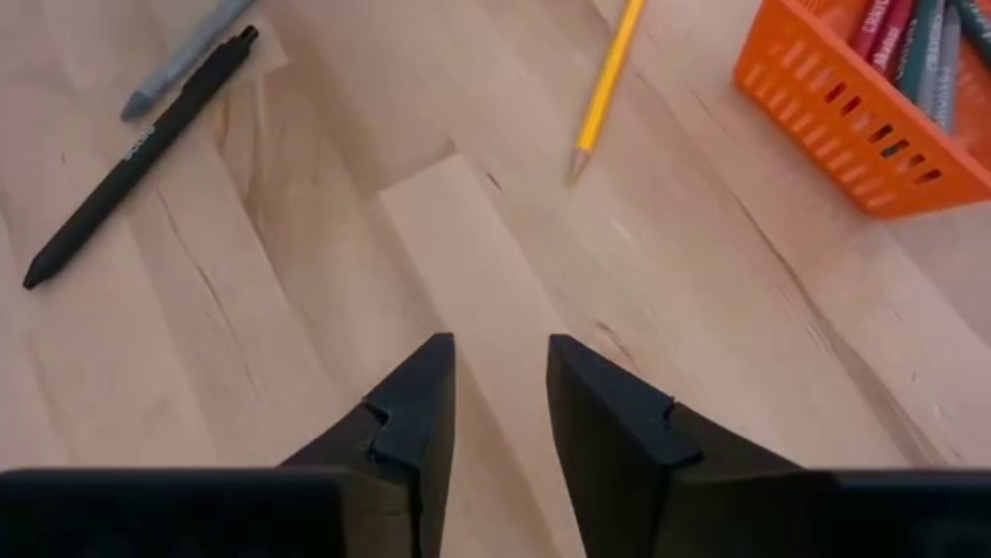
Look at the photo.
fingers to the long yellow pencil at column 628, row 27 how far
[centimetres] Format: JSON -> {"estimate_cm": 19.9}
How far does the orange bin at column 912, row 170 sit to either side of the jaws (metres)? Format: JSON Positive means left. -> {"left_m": -0.149}
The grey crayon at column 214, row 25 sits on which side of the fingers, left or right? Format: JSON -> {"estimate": "left"}
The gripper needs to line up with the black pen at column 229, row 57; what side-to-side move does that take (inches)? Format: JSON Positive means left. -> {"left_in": 4.4}
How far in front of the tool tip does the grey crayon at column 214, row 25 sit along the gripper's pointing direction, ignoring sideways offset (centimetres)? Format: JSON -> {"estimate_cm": 18.0}
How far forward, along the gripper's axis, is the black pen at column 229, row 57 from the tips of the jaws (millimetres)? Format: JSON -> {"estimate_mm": 162}
